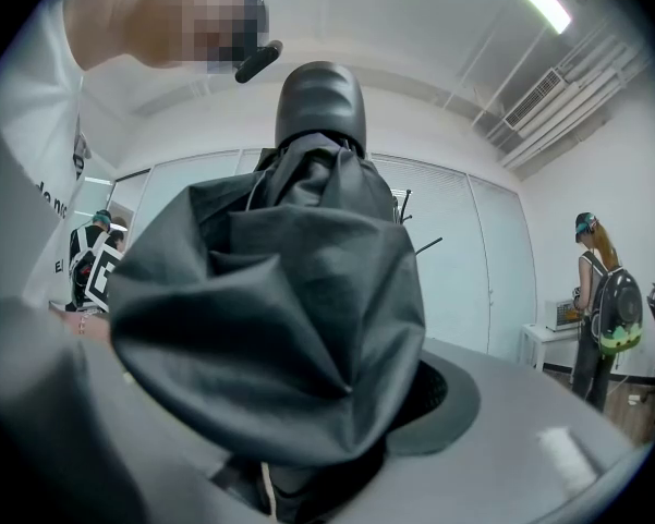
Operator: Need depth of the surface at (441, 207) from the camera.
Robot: 1.27 m
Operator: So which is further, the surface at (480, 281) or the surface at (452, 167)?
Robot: the surface at (452, 167)
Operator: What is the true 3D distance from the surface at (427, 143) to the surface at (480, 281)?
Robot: 1.56 m
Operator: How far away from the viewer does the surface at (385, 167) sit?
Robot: 1.32 m
